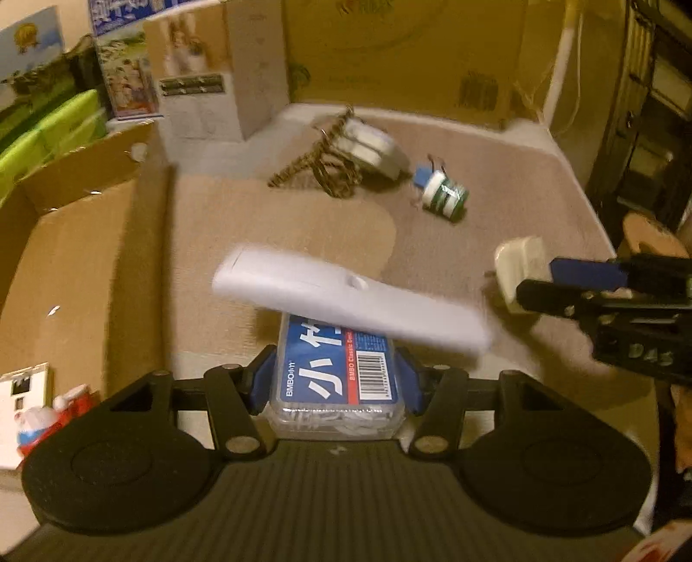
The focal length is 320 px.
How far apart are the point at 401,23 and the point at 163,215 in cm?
34.9

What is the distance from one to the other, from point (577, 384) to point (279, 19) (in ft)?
1.612

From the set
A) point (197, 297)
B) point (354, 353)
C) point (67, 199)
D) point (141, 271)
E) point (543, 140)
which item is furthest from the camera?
point (543, 140)

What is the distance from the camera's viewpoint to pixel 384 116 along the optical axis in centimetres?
39.0

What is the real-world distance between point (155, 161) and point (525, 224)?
1.147 feet

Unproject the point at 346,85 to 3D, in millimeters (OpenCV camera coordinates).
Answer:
(12, -258, 390)

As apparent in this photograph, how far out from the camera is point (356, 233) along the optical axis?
247mm

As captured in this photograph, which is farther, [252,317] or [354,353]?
[252,317]

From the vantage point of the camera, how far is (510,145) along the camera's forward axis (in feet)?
1.163

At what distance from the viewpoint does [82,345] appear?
17.7 cm

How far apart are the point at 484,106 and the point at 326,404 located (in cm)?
41.9

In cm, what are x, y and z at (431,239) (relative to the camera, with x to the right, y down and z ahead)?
(7.4, -2.6, 24.3)

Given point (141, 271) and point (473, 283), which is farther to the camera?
point (473, 283)

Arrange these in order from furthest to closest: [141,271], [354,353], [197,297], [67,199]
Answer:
1. [67,199]
2. [197,297]
3. [141,271]
4. [354,353]

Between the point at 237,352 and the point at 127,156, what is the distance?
26.9 centimetres

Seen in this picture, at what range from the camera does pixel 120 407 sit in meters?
0.069

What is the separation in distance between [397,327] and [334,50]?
1.268 feet

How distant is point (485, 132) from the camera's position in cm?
37.2

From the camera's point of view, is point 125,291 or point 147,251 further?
point 147,251

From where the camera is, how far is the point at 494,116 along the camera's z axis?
363mm

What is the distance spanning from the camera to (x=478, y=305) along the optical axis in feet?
0.669

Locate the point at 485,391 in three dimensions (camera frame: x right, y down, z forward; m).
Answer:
(0.045, 0.036, 0.087)

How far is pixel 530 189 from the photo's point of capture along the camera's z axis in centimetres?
29.2
